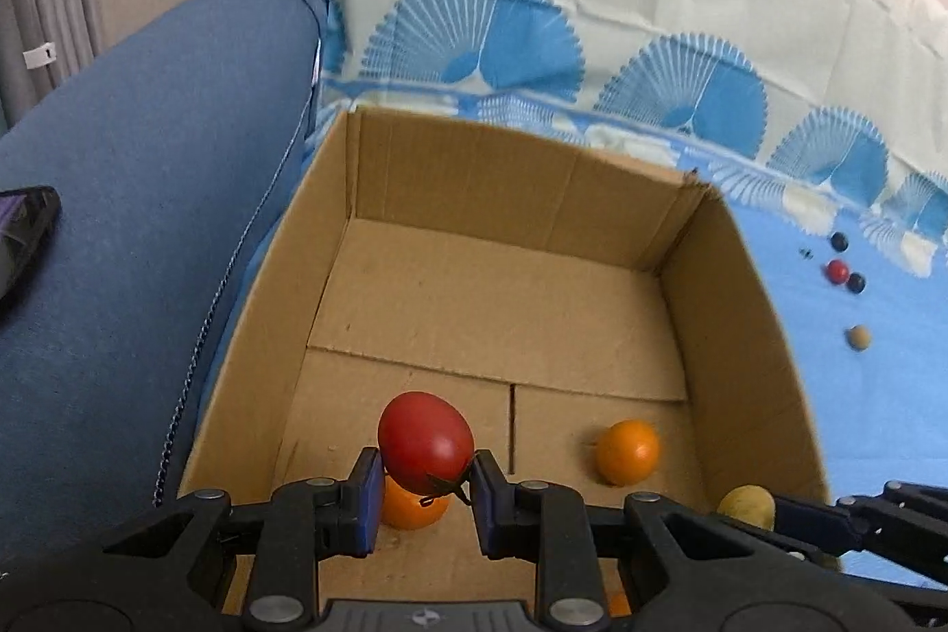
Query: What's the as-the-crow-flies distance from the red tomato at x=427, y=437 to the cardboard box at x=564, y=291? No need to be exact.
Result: approx 0.27 m
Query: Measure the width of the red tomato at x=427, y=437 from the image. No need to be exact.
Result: Close to 0.03 m.
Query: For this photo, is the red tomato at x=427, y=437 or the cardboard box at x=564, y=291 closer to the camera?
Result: That's the red tomato.
